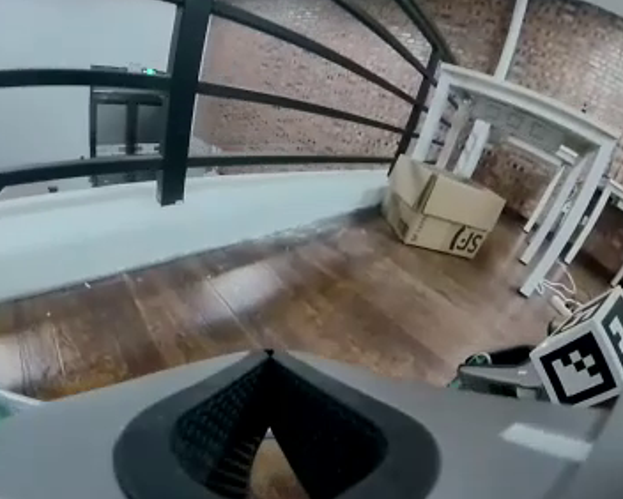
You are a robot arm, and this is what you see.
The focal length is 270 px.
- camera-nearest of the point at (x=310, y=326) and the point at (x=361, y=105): The point at (x=310, y=326).
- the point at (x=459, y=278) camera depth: 97.5 cm.
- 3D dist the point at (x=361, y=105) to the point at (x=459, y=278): 294.1 cm.
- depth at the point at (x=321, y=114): 82.0 cm.
